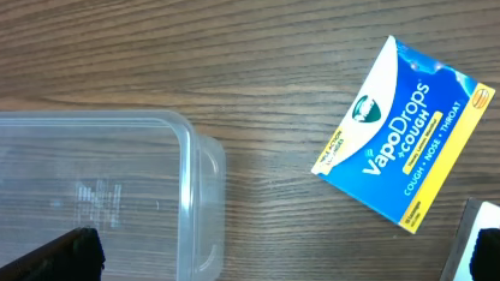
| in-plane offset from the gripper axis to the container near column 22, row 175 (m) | 0.23 left / 0.13 down |
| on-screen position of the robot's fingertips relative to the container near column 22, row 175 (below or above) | below |
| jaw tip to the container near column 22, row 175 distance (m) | 0.34 |
